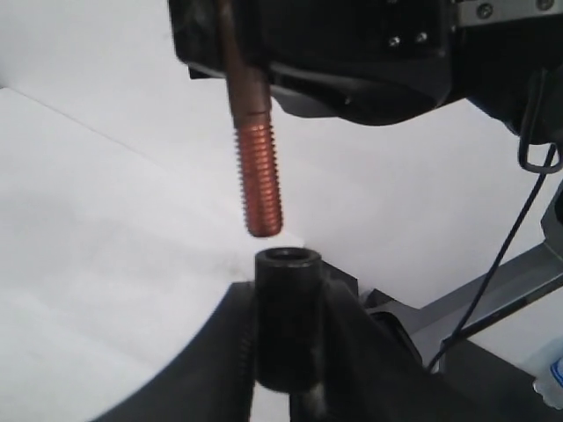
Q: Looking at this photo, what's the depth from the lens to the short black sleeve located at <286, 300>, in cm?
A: About 10.5cm from the camera.
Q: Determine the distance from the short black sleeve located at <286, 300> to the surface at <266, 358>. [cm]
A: roughly 1.6cm
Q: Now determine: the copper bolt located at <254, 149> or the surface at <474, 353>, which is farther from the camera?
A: The surface at <474, 353>, it's more distant.
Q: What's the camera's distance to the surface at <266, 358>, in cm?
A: I'd say 10.7cm.
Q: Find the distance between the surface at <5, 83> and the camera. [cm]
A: Looks like 74.8cm.
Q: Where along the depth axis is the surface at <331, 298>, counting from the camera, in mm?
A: 103mm or so.
